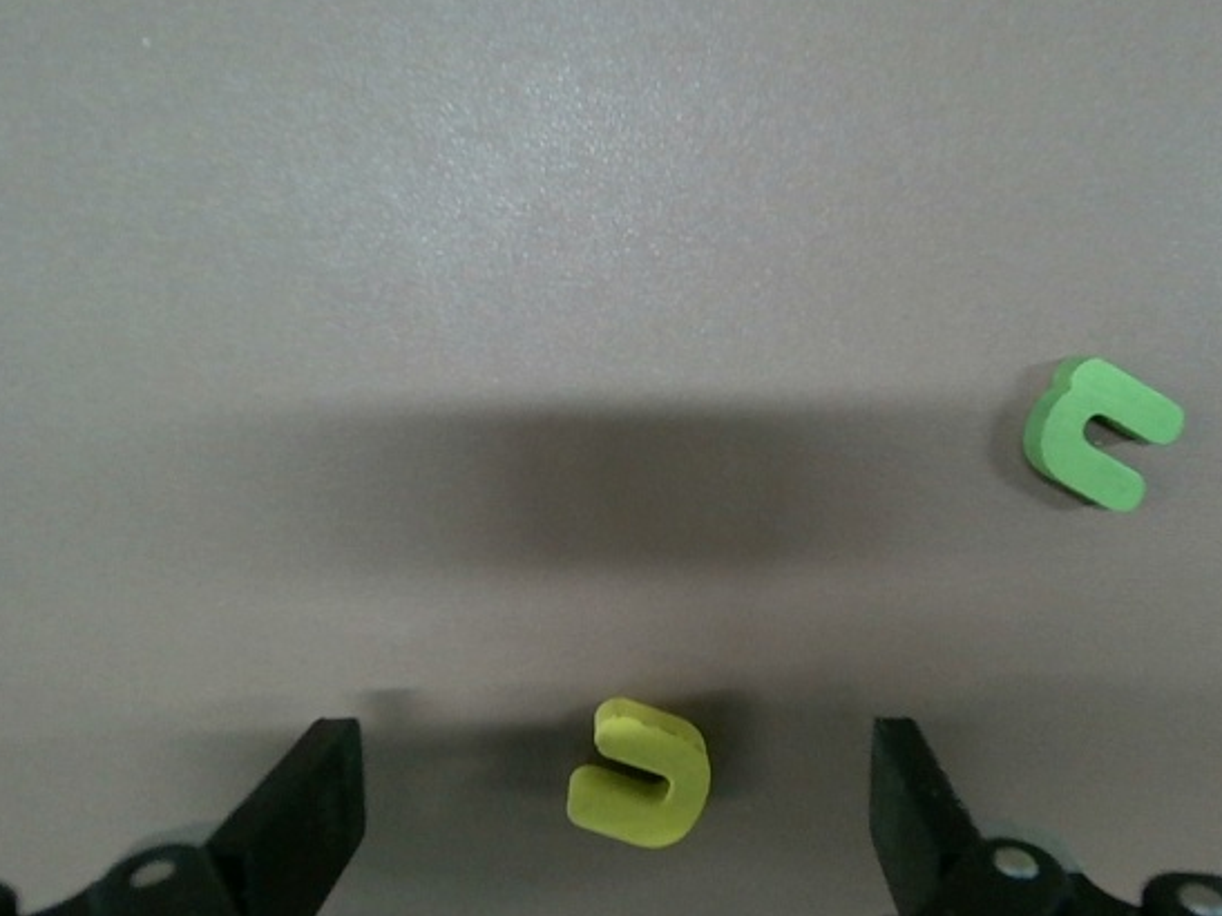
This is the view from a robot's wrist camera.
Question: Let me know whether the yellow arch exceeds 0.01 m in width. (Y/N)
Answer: Y

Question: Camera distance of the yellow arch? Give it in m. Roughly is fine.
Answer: 0.17

